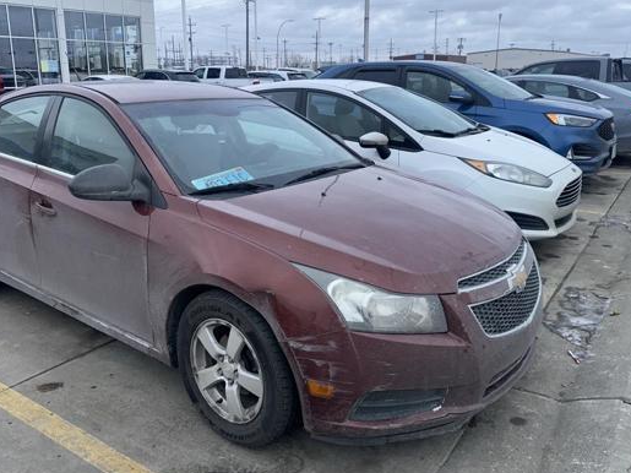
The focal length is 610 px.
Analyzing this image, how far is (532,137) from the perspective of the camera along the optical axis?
7.34 metres

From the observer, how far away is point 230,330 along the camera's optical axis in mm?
2662

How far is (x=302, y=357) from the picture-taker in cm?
244

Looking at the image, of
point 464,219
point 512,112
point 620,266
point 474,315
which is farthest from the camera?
point 512,112

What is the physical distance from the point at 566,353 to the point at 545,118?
14.4 ft

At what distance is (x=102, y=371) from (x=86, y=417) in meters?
0.46

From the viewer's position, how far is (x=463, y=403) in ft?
8.26

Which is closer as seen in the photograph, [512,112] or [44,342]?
[44,342]

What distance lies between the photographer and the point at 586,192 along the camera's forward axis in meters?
8.42

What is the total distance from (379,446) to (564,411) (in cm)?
99

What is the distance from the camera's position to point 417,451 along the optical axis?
9.23ft

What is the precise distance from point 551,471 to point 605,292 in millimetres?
2471

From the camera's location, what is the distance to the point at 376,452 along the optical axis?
9.23ft

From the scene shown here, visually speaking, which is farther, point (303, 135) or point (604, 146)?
point (604, 146)

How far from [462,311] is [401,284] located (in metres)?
0.28

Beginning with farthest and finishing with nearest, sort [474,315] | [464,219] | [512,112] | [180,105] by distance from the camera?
[512,112] > [180,105] > [464,219] > [474,315]

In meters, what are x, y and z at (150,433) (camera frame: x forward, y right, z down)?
(2.96, -0.79, 0.94)

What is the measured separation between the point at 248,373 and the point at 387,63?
5.90m

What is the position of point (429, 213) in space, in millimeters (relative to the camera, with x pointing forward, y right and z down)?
(2987, 562, -112)

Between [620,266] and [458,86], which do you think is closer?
[620,266]

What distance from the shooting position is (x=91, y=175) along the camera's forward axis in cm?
293

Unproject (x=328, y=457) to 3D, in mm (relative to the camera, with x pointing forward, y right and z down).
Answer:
(2788, 62, 999)

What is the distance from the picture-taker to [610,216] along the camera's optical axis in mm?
7148
